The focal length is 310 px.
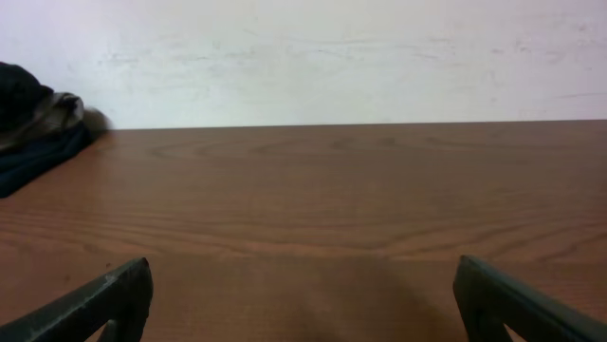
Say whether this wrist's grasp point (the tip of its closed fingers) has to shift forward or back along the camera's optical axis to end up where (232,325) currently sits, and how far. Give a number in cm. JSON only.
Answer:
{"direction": "forward", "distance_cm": 16.9}

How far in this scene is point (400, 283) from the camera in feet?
0.95

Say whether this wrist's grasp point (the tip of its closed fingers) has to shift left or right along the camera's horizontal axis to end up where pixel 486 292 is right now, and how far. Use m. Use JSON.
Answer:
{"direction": "right", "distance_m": 0.048}

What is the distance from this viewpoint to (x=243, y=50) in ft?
1.81

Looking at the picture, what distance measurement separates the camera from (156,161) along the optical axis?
1.734ft

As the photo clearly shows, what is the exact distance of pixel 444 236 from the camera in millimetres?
338

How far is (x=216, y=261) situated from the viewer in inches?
12.86

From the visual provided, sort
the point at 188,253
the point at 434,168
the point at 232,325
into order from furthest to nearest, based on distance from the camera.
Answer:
the point at 434,168 → the point at 188,253 → the point at 232,325

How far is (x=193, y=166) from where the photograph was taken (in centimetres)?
50.5

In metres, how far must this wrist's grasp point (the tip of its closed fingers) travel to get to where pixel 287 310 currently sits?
0.20

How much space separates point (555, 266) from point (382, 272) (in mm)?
166

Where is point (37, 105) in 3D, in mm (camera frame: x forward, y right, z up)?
(515, -445, 108)

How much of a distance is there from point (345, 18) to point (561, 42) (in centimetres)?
36.0

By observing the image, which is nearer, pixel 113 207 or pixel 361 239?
pixel 361 239

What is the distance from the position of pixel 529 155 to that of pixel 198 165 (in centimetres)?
52.5

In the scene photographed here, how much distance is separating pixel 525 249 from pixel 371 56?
0.37 meters

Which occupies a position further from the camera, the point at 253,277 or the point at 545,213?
the point at 545,213

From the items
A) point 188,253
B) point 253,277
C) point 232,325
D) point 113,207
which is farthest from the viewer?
point 113,207

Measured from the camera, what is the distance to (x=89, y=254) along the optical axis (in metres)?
0.35

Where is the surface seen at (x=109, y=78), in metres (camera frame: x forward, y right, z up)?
(0.607, -0.380, 0.182)

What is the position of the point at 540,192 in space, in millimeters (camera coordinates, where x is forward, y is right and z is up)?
(393, 309, -29)

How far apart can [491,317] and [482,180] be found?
40.1 centimetres

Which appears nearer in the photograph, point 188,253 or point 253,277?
point 253,277

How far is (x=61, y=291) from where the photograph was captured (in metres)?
0.30

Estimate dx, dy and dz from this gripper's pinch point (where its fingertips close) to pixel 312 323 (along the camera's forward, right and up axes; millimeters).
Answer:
(166, 10, -96)

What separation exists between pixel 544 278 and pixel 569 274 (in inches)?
1.03

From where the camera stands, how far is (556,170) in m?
0.43
